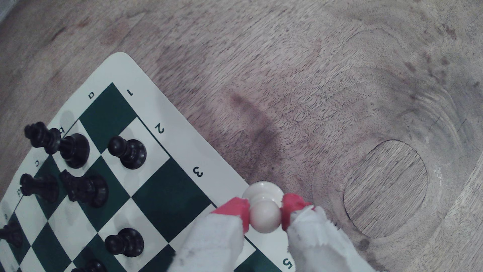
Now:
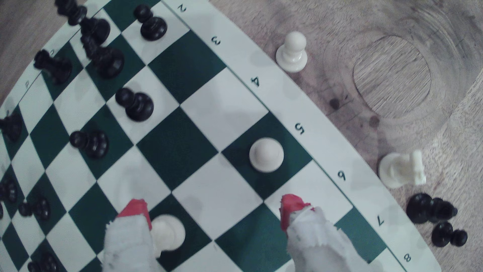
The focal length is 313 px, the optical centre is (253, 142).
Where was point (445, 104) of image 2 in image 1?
[440, 205]
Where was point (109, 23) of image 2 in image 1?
[87, 140]
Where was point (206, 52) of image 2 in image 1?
[189, 185]
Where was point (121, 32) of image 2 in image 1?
[100, 154]
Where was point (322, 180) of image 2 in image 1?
out of view
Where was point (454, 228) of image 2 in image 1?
out of view
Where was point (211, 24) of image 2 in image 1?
[192, 150]
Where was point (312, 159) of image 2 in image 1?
out of view
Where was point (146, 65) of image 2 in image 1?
[131, 197]
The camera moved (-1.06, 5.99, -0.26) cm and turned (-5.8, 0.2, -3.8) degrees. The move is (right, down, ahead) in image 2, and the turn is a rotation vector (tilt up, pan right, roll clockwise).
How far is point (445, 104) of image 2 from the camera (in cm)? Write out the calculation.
In image 1: (440, 205)
Lens distortion: too large to triangulate
Depth ≈ 17.5 cm
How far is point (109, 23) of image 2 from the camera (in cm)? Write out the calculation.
In image 1: (87, 140)
Lens distortion: too large to triangulate
Depth ≈ 18.8 cm
